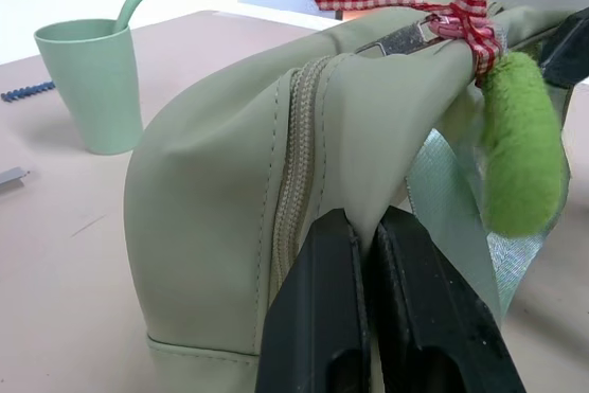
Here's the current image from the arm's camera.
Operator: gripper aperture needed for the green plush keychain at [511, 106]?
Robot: 1.9 centimetres
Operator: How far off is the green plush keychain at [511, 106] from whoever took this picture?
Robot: 10.8 centimetres
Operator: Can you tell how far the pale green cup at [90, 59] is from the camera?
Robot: 32.6 centimetres
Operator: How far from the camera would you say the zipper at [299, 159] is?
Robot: 10.6 centimetres
